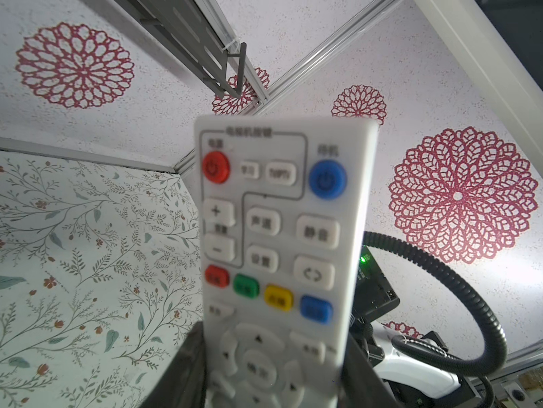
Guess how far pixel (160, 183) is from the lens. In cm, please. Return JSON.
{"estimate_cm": 72.2}
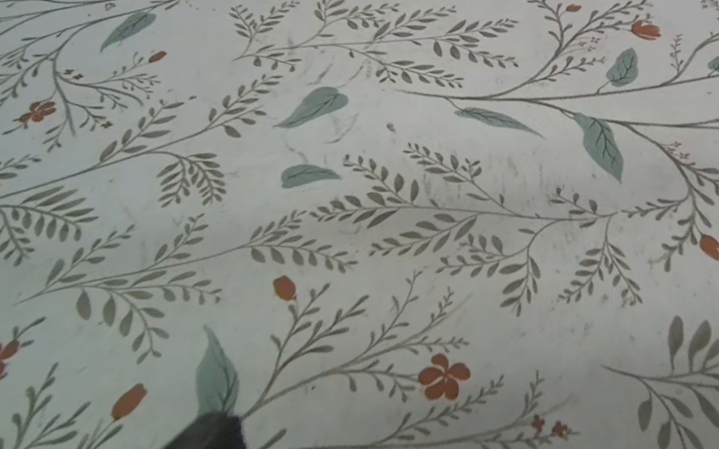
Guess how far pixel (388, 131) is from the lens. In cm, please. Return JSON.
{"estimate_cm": 26.0}
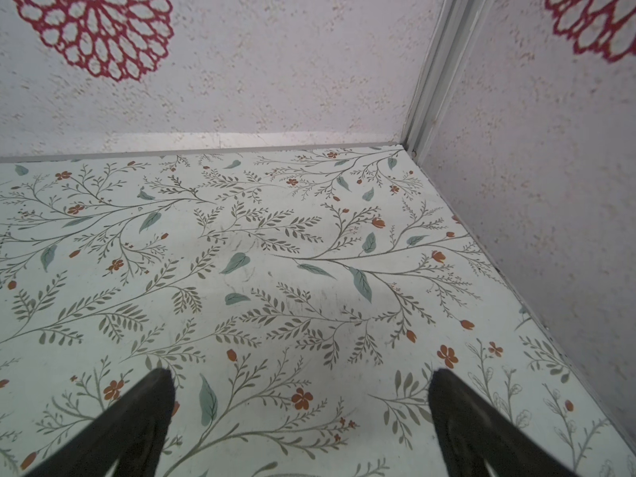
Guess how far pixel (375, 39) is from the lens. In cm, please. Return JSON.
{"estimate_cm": 38.6}
